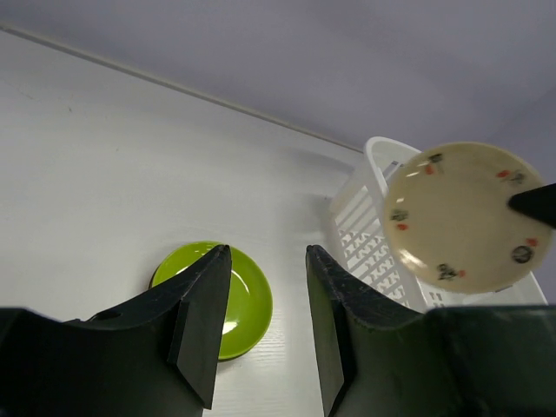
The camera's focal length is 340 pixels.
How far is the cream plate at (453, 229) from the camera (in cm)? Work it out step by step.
True size ≈ 15.0 cm
Edge pixels: (452, 143), (478, 292)
Apparent size = √((478 − 452)² + (292 − 143)²) = 151 px
Depth = focal length × true size / apparent size = 340 × 15.0 / 151 = 33.8 cm
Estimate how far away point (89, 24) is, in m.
0.583
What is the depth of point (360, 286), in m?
0.094
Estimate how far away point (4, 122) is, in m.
0.442
